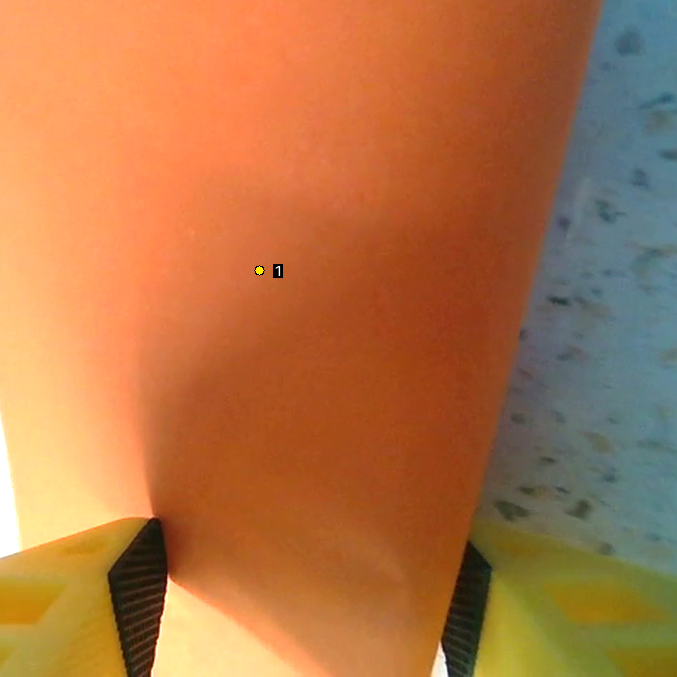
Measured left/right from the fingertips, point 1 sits 0.5 centimeters left.
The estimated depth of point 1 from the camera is 7.2 centimeters.
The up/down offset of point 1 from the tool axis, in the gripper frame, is 4.7 centimeters up.
